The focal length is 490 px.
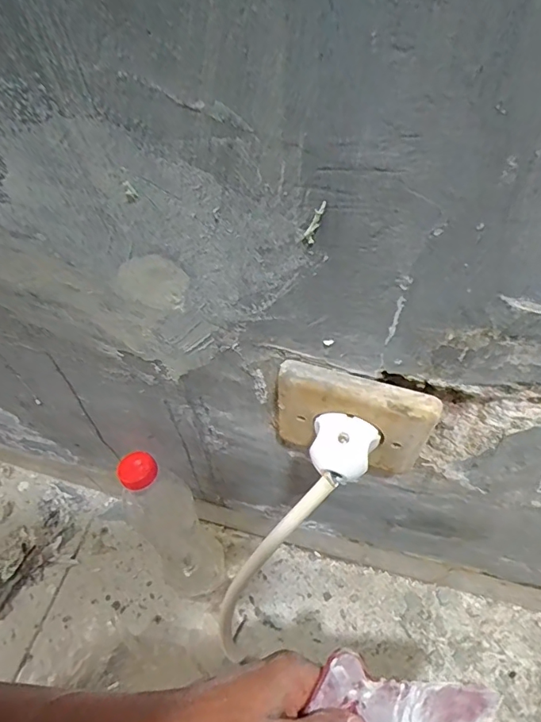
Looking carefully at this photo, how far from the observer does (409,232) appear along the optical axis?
161 mm

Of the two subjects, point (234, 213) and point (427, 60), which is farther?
point (234, 213)

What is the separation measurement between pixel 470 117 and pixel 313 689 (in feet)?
1.16

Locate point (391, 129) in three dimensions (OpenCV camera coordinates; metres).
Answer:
(0.033, -0.063, 0.134)

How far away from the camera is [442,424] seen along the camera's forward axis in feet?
0.86

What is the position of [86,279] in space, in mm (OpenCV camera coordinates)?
(-90, -40, 238)

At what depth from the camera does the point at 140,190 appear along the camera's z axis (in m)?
0.18

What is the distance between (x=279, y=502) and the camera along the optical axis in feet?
1.46

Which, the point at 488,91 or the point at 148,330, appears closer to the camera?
the point at 488,91

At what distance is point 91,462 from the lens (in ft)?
1.66

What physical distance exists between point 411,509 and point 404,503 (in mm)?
13

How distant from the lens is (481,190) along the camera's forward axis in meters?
0.14

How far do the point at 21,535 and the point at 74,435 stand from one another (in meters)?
0.23

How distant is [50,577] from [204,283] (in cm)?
49.3

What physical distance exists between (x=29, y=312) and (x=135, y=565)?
0.39 meters

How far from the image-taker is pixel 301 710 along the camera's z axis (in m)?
0.33

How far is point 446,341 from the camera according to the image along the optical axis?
202mm

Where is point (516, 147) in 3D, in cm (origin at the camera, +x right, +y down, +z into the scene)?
(6.5, -5.6, 12.9)

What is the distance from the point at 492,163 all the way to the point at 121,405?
0.29 metres

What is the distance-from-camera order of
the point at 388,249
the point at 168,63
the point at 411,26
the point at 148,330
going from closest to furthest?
the point at 411,26
the point at 168,63
the point at 388,249
the point at 148,330

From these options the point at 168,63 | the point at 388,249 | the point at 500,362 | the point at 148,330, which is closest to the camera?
the point at 168,63

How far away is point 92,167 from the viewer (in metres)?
0.17

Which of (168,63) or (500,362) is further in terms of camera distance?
(500,362)
